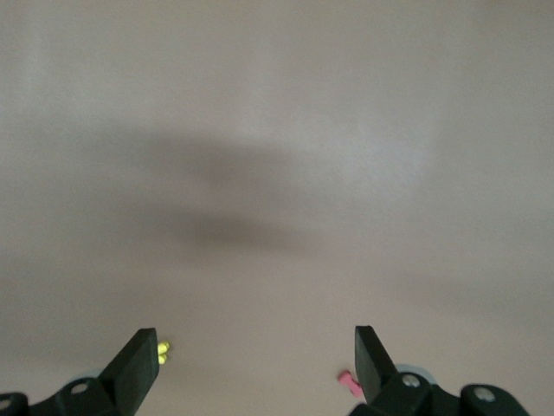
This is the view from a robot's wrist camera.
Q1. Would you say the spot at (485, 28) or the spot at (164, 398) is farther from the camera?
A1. The spot at (164, 398).

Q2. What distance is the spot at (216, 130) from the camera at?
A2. 349 millimetres.

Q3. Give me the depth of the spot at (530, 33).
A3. 329 millimetres.

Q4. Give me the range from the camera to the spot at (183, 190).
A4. 359 millimetres.

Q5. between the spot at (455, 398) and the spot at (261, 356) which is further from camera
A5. The spot at (261, 356).

